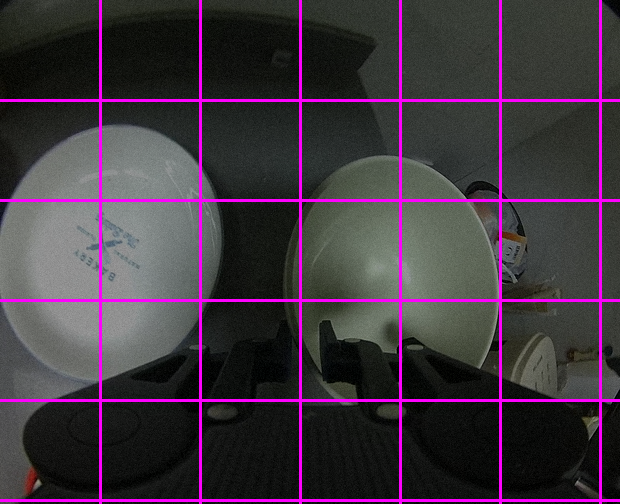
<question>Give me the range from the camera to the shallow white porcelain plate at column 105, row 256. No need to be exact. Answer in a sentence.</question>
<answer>Seen from the camera, the shallow white porcelain plate at column 105, row 256 lies at a depth of 16 cm.</answer>
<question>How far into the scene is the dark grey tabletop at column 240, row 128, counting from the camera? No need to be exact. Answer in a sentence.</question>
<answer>Along the camera's viewing axis, the dark grey tabletop at column 240, row 128 is 22 cm out.</answer>
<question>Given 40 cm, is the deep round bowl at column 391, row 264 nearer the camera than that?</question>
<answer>Yes.</answer>
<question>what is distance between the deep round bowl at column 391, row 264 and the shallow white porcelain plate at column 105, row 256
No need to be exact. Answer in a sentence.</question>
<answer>Taking depth into account, the deep round bowl at column 391, row 264 and the shallow white porcelain plate at column 105, row 256 are 20 cm apart.</answer>
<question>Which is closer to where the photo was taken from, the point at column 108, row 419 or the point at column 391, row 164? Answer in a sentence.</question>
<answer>Of the point at column 391, row 164 and the point at column 108, row 419, the one nearer the lens is the point at column 108, row 419.</answer>
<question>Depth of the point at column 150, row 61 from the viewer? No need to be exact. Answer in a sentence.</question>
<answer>The point at column 150, row 61 has a depth from the camera of 21 cm.</answer>
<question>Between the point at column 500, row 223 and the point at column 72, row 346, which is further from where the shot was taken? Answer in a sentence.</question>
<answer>Of the point at column 72, row 346 and the point at column 500, row 223, the camera is farther from the point at column 500, row 223.</answer>
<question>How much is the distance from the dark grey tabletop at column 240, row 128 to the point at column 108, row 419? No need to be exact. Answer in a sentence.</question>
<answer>The vector from the dark grey tabletop at column 240, row 128 to the point at column 108, row 419 has a length of 23 cm.</answer>
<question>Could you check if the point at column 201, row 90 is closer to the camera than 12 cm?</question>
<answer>No.</answer>
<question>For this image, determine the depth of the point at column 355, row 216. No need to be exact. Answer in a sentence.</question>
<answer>The point at column 355, row 216 lies at roughly 19 cm from the camera.</answer>
